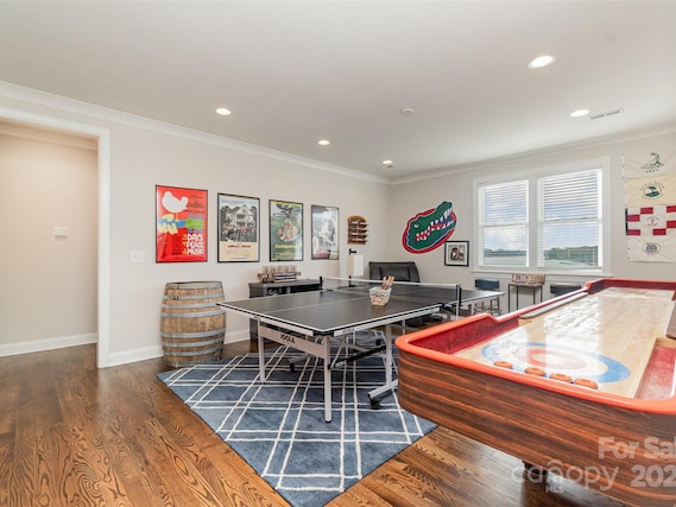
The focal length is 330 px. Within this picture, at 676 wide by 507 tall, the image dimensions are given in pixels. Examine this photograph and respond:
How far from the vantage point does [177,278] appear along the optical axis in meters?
4.04

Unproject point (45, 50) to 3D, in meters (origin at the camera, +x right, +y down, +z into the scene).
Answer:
(-2.17, -1.51, 2.49)

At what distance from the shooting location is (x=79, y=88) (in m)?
3.05

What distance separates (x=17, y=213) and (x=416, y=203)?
5890 millimetres

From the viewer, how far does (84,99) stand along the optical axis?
3268mm

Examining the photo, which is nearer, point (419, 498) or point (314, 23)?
point (419, 498)

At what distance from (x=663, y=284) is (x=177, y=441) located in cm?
426

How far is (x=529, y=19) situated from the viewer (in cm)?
213

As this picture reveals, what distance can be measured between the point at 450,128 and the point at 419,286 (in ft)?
6.99

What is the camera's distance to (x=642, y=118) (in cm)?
371

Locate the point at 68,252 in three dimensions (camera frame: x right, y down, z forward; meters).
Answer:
(-3.45, -0.02, 4.29)

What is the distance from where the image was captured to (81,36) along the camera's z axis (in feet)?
7.60

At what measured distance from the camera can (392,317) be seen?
2.39 meters

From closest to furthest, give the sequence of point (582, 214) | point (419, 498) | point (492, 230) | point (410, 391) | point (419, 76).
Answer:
point (410, 391), point (419, 498), point (419, 76), point (582, 214), point (492, 230)

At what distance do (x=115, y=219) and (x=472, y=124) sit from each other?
4.12 metres

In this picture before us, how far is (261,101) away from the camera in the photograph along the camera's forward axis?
3290 millimetres

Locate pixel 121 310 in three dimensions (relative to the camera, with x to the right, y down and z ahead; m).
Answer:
(-2.34, 0.62, 3.63)

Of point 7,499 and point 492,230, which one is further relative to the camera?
point 492,230

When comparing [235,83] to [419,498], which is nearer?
[419,498]

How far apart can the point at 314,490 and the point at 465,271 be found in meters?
4.81

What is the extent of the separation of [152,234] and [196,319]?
3.91 ft

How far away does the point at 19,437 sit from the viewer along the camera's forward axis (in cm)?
216

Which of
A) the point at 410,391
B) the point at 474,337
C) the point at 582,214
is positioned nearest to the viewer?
the point at 410,391
